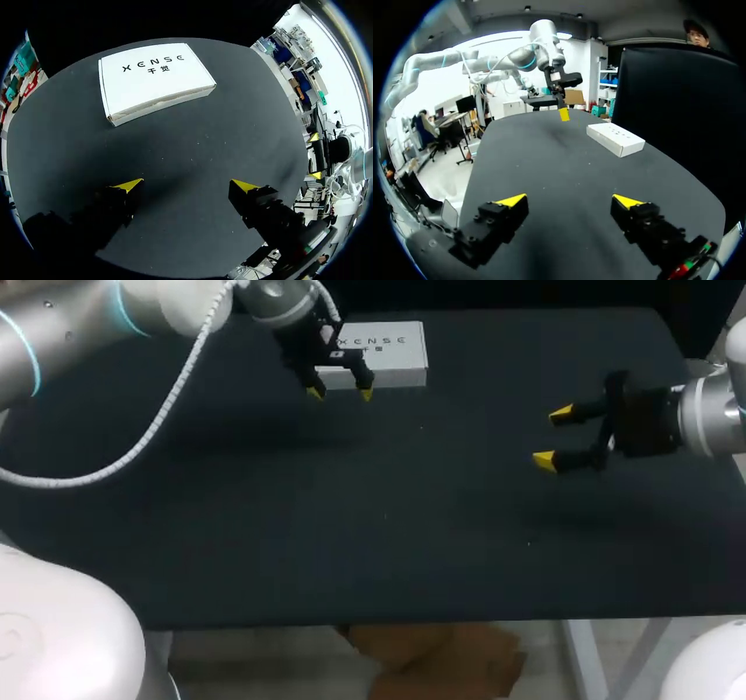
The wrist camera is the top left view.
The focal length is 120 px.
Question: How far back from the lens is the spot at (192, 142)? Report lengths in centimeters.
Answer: It's roughly 21.8 centimeters from the lens.

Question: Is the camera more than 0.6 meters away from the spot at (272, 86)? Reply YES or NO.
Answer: NO

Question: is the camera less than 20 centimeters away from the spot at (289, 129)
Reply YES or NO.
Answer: NO

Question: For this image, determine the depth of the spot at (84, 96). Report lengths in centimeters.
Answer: That's 17.3 centimeters.

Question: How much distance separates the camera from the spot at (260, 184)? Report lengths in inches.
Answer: 9.6 inches from the camera.

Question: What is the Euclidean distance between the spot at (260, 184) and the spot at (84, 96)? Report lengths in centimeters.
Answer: 43.6 centimeters or so.

